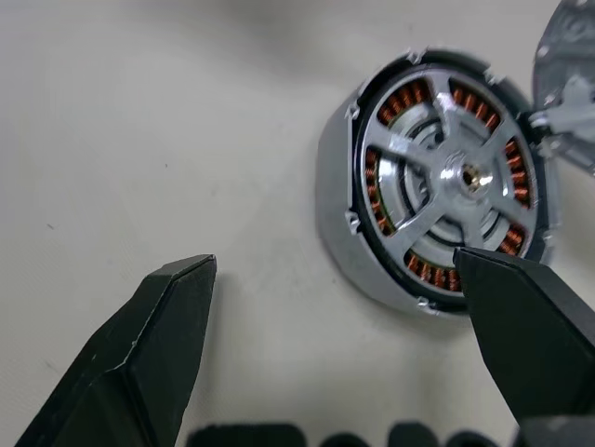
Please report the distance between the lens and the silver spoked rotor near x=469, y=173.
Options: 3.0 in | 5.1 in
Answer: 5.1 in
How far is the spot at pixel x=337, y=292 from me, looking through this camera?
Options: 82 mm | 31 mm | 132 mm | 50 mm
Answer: 132 mm
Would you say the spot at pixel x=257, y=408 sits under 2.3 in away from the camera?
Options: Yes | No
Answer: No
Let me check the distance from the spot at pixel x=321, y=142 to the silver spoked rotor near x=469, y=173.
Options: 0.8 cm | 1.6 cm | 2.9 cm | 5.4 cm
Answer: 5.4 cm
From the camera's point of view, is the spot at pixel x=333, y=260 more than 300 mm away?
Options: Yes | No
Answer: No
